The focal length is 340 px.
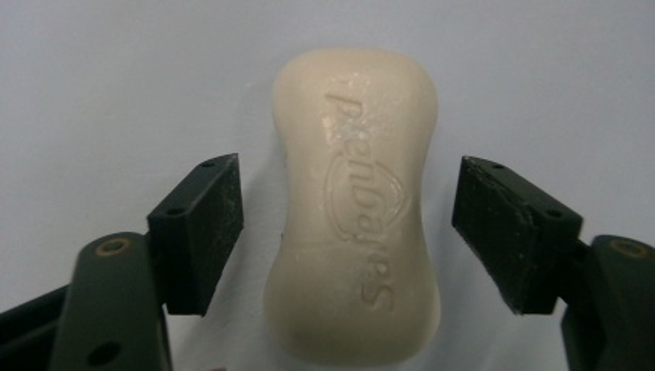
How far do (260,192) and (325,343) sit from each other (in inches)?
2.17

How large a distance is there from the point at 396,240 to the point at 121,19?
0.124 m

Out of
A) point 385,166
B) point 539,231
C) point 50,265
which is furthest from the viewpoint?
point 50,265

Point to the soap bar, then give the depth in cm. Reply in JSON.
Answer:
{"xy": [356, 204], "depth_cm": 8.8}

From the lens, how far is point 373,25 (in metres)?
0.126

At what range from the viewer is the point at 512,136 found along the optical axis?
12.6 centimetres

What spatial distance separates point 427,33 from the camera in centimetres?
12.7

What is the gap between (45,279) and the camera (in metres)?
0.111

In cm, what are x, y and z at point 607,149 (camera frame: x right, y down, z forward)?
(10.8, -1.4, 12.8)

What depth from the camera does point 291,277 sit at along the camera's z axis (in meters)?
0.089

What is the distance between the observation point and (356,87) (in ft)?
0.305

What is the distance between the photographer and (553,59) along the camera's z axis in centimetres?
13.0

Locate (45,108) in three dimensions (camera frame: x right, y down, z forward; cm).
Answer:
(-9.9, -2.7, 11.7)

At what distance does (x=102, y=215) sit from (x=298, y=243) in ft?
0.241

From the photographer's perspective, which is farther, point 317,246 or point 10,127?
point 10,127

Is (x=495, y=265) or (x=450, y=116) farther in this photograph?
(x=450, y=116)

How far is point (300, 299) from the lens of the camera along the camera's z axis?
8.7 centimetres

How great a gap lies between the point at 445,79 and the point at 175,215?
0.347 feet
